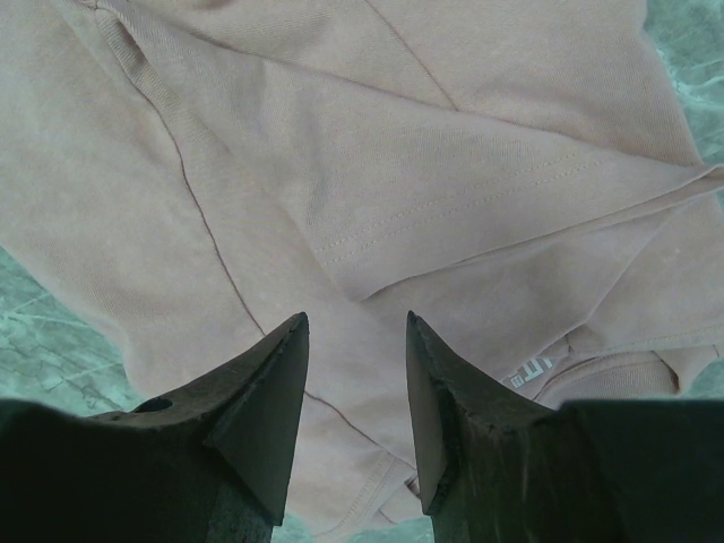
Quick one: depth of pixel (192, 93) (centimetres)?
15.4
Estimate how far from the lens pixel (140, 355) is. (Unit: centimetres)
19.6
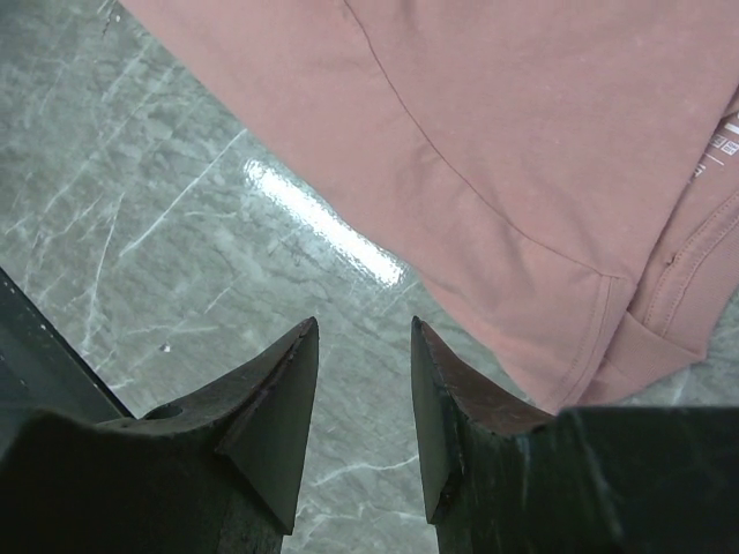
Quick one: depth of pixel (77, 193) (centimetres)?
36.5
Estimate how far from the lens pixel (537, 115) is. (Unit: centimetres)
21.7
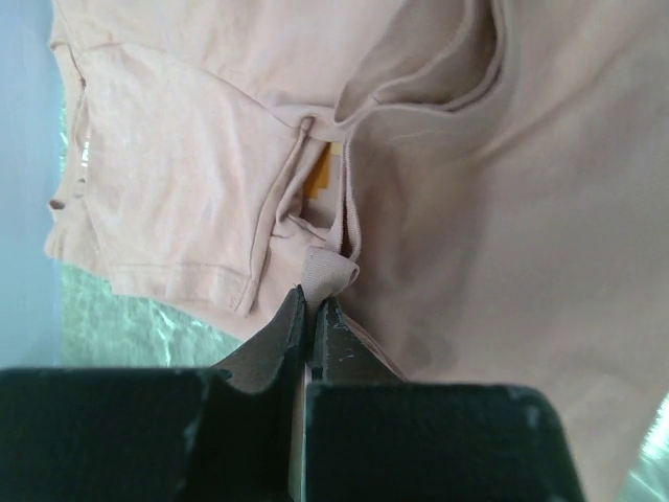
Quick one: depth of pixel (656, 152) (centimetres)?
15.1
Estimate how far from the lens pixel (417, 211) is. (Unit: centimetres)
17.4
